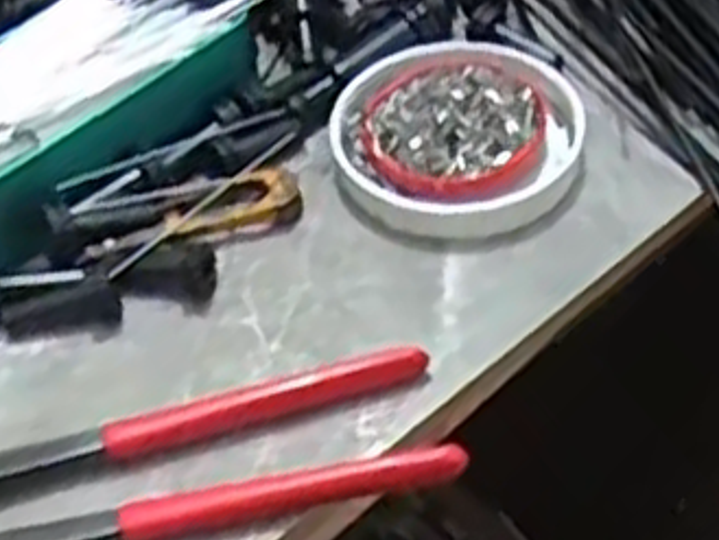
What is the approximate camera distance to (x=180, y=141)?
0.511m

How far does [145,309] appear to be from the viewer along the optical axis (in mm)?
473

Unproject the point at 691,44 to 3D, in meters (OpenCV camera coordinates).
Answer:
(0.127, -0.086, 0.536)

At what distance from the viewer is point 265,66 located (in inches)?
22.41

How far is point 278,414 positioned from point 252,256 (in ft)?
0.242

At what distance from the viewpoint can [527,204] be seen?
0.489 m

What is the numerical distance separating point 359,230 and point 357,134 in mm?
42

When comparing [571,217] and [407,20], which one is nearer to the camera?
[571,217]

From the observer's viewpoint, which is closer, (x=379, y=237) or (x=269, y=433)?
(x=269, y=433)

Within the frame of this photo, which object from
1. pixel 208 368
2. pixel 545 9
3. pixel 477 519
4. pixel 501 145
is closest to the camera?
pixel 208 368

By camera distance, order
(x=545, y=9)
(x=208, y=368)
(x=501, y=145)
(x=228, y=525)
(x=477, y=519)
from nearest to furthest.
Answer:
1. (x=228, y=525)
2. (x=208, y=368)
3. (x=501, y=145)
4. (x=545, y=9)
5. (x=477, y=519)

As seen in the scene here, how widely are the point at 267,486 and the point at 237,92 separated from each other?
0.173 metres

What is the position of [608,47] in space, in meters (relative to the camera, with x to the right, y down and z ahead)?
(0.097, -0.087, 0.547)

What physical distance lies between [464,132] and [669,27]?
9.8 cm

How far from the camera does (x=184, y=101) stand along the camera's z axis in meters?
0.507

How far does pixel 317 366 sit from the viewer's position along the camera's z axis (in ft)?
1.446

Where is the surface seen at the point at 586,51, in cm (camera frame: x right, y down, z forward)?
(8.9, -8.5, 54.9)

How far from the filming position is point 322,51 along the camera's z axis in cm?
55.6

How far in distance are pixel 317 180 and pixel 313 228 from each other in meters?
0.024

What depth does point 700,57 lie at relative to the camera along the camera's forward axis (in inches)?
21.00

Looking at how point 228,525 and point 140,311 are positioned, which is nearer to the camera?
point 228,525

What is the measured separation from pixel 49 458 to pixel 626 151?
0.235 meters

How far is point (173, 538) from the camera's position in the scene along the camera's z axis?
0.407 meters
